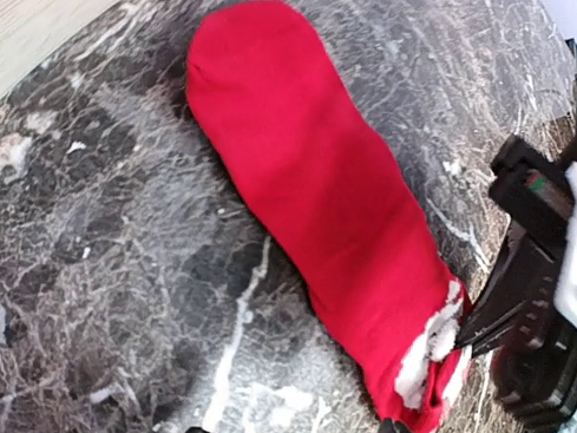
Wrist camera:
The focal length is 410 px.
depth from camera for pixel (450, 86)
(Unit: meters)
Maybe 0.246 meters.
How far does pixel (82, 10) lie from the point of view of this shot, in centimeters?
Its depth is about 11.6 centimeters.
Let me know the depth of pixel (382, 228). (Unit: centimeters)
Maybe 17.3 centimeters.
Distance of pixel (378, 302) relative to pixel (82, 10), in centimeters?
roughly 16.2 centimeters
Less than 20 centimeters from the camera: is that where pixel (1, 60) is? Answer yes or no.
Yes.
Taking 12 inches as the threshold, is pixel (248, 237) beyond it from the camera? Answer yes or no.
No.
